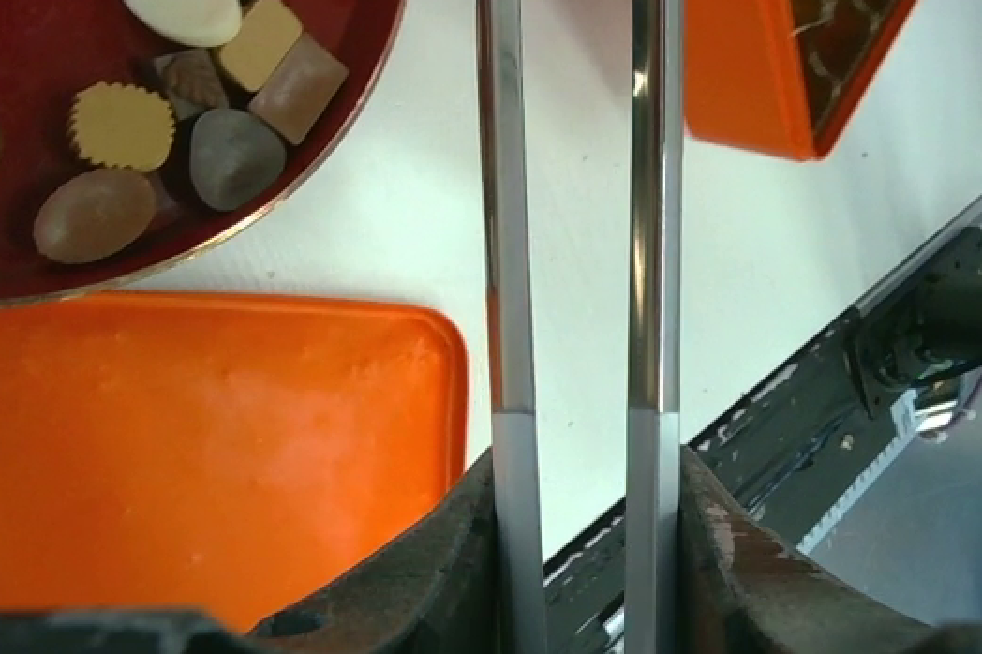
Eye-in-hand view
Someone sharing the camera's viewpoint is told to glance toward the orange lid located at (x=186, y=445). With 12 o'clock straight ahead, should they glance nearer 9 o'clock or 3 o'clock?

9 o'clock.

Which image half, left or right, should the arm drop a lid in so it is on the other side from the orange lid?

Right.

